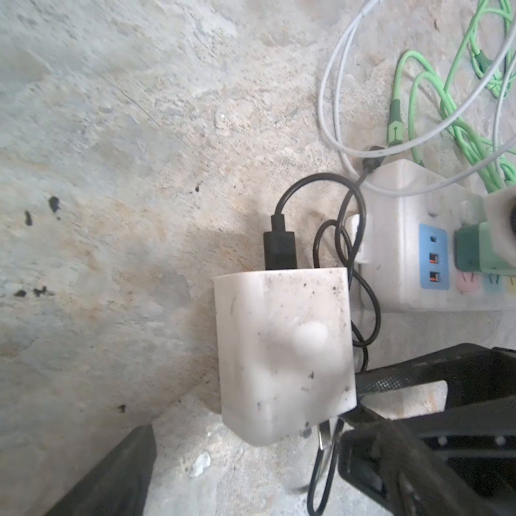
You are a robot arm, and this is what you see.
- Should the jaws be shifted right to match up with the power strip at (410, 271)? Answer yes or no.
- yes
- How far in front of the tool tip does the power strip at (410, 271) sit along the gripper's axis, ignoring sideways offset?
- Close to 2.9 in.
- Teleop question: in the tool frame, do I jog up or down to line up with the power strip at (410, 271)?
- Move the gripper up.
